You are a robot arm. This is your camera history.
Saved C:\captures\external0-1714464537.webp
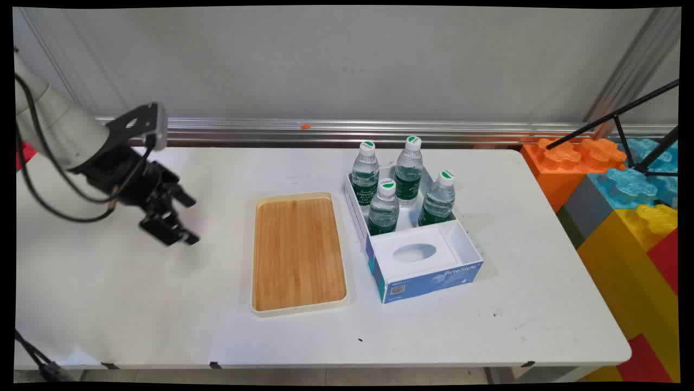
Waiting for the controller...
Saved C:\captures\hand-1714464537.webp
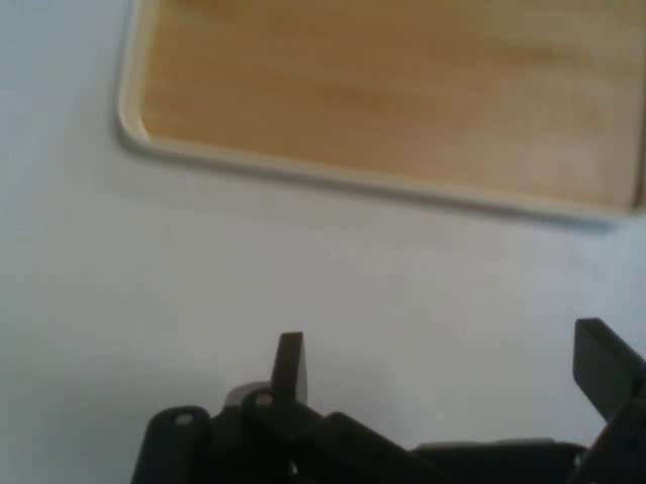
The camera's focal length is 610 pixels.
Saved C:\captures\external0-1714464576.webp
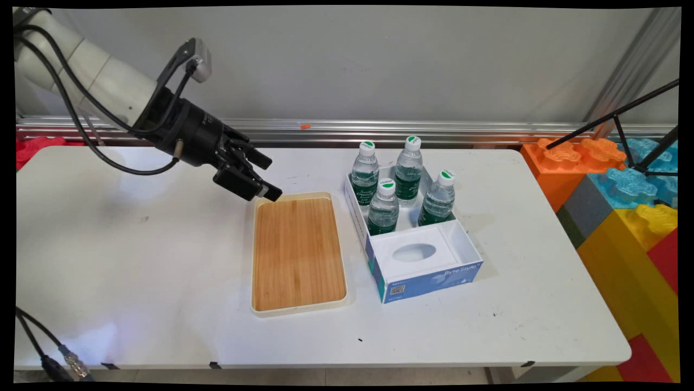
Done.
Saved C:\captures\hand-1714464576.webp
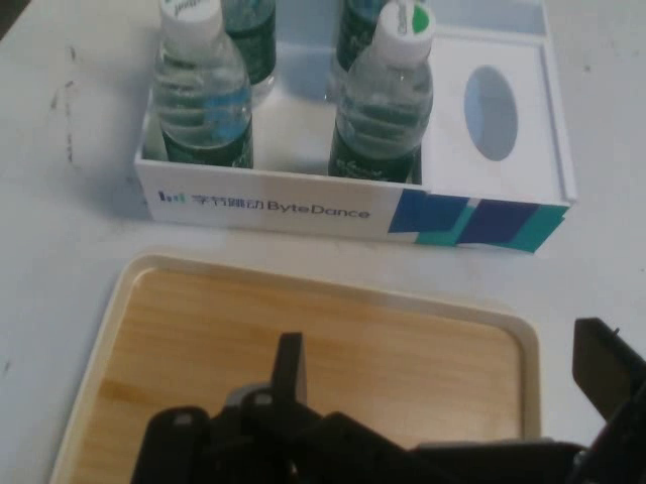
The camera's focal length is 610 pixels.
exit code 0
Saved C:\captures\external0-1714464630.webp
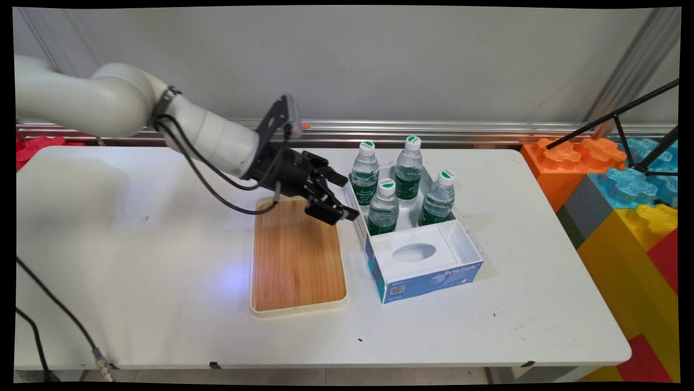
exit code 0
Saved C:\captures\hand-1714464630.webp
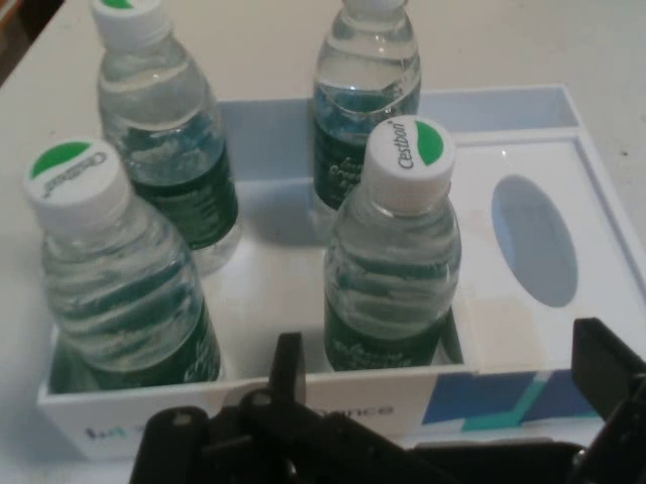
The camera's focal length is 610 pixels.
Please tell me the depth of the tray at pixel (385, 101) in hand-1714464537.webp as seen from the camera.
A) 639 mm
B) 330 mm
B)
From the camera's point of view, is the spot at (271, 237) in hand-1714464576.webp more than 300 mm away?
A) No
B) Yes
B)
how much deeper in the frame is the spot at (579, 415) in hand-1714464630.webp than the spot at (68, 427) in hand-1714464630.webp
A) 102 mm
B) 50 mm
B)
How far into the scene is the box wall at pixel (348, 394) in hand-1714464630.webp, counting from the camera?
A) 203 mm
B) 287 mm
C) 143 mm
B)
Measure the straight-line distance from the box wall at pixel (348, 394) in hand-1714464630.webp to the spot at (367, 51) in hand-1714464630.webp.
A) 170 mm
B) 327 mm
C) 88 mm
A)
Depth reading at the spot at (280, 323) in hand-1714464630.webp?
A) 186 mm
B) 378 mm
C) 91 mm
B)
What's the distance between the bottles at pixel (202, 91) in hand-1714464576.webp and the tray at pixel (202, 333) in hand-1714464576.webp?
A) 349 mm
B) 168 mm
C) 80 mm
B)
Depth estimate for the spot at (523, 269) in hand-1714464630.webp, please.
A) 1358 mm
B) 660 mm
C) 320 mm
C)
